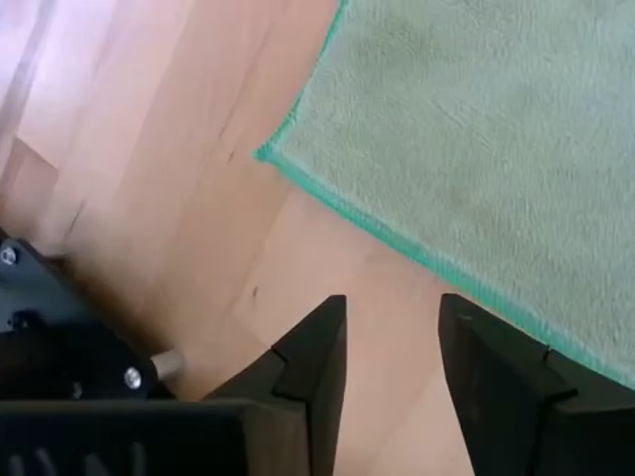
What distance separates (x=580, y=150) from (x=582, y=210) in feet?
0.07

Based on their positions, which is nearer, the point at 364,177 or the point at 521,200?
the point at 521,200

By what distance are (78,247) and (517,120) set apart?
0.24 metres

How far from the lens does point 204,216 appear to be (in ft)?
0.71

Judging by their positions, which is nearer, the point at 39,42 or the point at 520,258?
the point at 520,258

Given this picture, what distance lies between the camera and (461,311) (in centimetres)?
9.0

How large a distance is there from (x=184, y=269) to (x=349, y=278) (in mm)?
91

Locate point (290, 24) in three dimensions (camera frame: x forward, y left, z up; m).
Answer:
(0.191, 0.012, 0.094)

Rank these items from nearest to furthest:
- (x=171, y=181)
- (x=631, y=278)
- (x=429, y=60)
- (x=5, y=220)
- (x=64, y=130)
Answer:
(x=631, y=278)
(x=429, y=60)
(x=171, y=181)
(x=64, y=130)
(x=5, y=220)

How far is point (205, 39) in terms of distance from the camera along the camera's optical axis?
0.693 feet

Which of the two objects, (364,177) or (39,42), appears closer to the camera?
(364,177)

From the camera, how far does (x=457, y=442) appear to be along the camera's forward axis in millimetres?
163

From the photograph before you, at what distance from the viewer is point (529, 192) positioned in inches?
5.87

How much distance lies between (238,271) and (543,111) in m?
0.14

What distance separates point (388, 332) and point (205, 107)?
13.7 centimetres

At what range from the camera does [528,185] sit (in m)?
0.15

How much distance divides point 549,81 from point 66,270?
268 mm

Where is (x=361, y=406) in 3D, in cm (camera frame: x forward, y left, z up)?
(18.0, -1.9, -7.2)

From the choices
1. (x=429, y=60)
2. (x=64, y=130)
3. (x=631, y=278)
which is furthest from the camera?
(x=64, y=130)

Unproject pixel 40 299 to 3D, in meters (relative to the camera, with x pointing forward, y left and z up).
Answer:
(0.238, 0.148, -0.033)

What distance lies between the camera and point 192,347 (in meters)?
0.22

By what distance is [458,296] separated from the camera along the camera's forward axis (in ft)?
0.33

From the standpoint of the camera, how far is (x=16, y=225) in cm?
28.2
